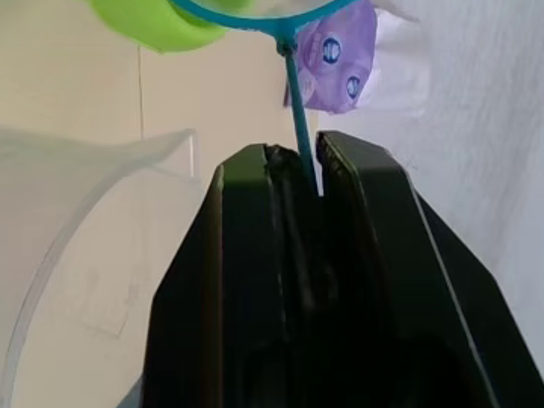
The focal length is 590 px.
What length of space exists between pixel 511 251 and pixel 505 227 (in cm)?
3.5

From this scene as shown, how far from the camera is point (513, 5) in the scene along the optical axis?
24.77 inches

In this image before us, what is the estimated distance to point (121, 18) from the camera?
6.75 inches

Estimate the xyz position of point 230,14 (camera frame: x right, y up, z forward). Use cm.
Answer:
(-1.1, 5.2, 15.8)

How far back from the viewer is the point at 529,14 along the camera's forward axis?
2.063 feet

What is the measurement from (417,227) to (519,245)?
757mm

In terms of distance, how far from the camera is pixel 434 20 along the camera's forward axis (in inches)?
25.98

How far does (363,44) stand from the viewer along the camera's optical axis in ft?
1.914

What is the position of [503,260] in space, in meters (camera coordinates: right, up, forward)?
(0.298, -0.071, 0.780)

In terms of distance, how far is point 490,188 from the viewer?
739mm

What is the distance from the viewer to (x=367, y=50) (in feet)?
1.936

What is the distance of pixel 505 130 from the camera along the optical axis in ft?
2.292

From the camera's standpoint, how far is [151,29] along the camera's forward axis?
6.95 inches

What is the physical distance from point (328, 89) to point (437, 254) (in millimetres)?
528

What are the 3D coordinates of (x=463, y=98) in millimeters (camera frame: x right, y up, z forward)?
(225, 124, 696)

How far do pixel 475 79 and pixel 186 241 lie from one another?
2.216 ft
